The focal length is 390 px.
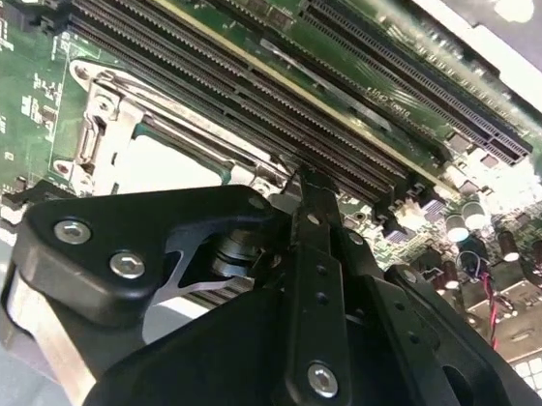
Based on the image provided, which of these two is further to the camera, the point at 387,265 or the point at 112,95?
the point at 387,265

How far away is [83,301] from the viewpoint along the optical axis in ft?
0.22

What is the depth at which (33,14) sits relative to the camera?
12.0 cm

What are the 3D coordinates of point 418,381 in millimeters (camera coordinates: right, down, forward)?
(27, 32, 68)

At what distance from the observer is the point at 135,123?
15.1 cm

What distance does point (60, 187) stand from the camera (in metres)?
0.19

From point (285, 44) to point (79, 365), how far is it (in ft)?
0.35

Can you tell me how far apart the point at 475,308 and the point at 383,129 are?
100 millimetres

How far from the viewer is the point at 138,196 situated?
0.09 meters

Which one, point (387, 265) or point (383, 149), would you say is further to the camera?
point (387, 265)

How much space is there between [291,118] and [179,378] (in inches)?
4.05

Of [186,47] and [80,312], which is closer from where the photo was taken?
[80,312]

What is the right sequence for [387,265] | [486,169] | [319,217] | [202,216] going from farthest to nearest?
[387,265] > [486,169] > [319,217] > [202,216]

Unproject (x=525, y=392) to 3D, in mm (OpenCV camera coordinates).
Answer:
(56, 42, 81)

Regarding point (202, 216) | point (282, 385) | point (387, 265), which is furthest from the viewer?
point (387, 265)

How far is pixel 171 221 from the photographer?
0.287ft

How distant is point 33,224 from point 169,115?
0.09 metres

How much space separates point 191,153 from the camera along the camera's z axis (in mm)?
157

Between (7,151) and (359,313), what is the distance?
0.589 feet

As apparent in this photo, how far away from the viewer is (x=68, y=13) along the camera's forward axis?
0.13 m

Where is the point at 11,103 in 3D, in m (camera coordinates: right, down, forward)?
(-0.109, -0.042, 0.165)

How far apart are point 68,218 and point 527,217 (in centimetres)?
16.4

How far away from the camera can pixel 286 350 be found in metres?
0.07
